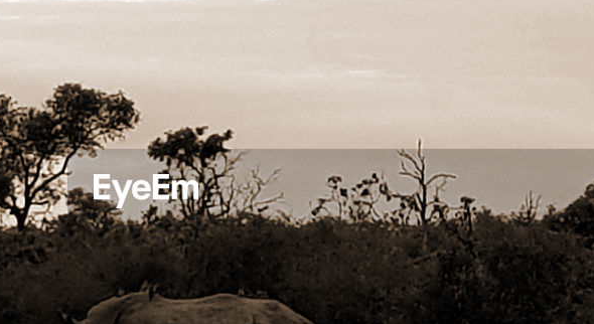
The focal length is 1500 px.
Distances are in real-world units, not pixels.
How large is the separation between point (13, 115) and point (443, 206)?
2270 cm

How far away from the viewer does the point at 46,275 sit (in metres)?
22.5

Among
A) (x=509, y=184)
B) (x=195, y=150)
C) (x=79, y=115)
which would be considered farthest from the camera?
(x=509, y=184)

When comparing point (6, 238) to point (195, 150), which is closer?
point (6, 238)

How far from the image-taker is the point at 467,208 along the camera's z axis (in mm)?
24080

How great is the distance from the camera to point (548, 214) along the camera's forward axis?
33537 millimetres

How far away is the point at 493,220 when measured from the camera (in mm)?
21767

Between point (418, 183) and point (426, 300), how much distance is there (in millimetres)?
11937

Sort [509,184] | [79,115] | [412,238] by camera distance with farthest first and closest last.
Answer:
[509,184]
[79,115]
[412,238]

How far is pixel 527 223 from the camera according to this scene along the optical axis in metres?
24.6

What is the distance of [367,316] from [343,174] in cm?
1409

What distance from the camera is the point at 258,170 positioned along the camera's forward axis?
34.4 meters

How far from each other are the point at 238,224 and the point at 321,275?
2.44 metres

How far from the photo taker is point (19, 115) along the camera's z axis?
49481mm

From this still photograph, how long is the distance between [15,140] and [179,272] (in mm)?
27657

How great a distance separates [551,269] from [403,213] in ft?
37.8

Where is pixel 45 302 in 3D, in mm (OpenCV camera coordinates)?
(-3657, 2045, 21683)

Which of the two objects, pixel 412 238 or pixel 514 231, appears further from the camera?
pixel 412 238

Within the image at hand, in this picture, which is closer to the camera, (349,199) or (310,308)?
(310,308)

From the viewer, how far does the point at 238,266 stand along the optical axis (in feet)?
77.0

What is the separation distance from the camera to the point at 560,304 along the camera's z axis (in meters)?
20.9

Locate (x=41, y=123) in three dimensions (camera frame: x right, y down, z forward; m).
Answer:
(-8.45, -1.28, 49.40)

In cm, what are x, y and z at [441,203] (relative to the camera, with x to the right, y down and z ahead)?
(299, 87, 3104)
